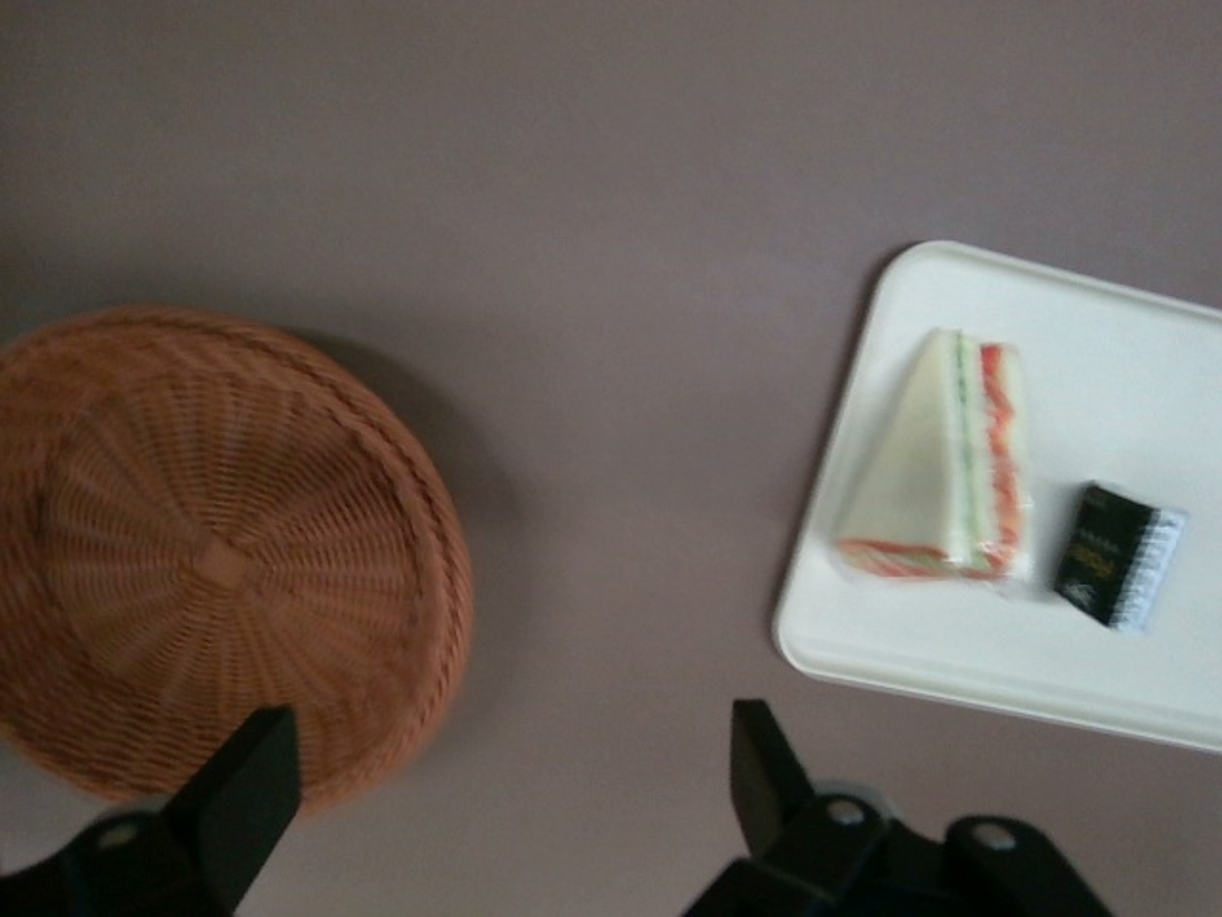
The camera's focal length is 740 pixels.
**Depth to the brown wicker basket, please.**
Roughly 42.3 cm

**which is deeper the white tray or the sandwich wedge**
The white tray

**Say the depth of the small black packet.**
Roughly 41.2 cm

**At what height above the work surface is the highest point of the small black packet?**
Roughly 5.5 cm

